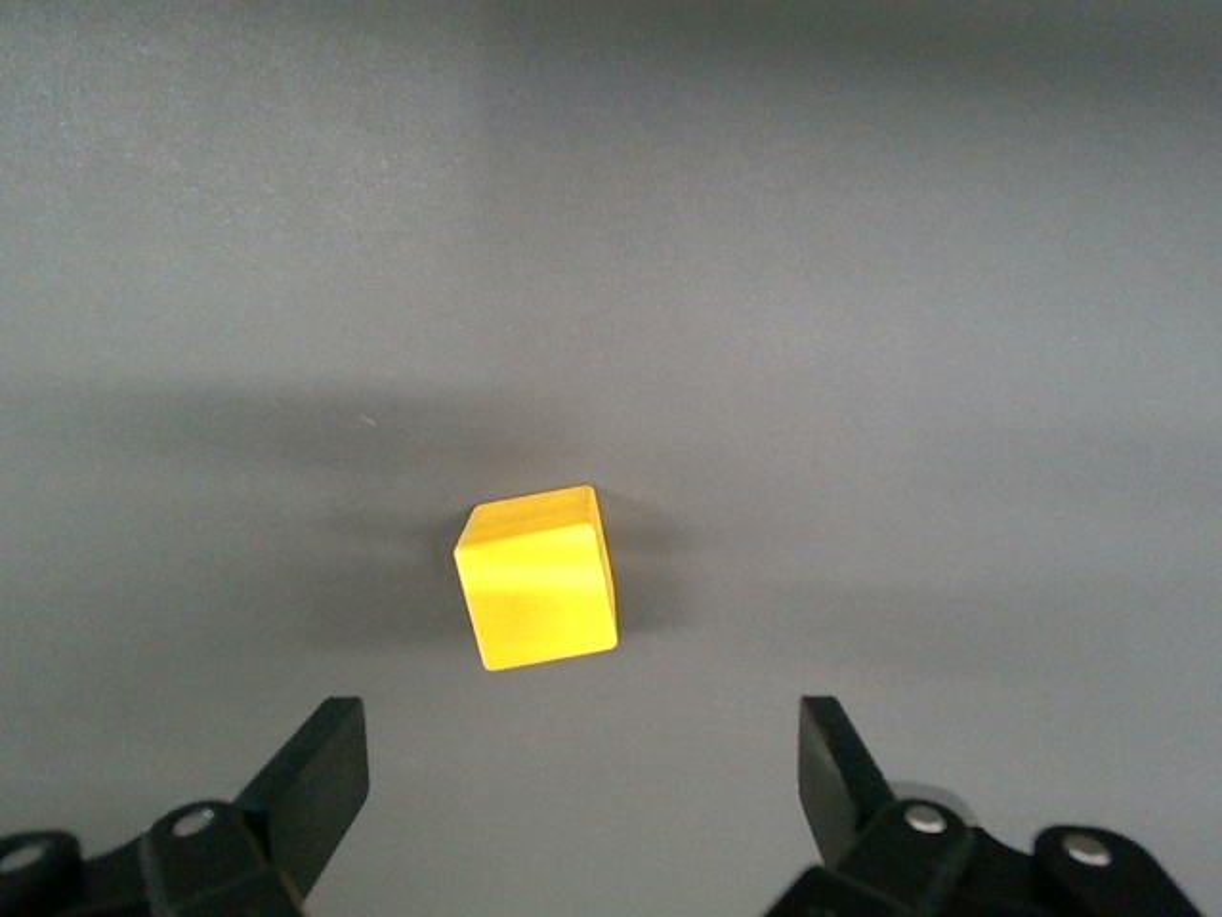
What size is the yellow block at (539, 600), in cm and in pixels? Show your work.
True size: about 6.5 cm
Edges: (520, 496), (550, 660)
Apparent size = sqrt((550 - 520)^2 + (660 - 496)^2) = 167 px
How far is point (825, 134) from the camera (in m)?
0.276
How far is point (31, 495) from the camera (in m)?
0.296
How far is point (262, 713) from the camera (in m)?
0.324
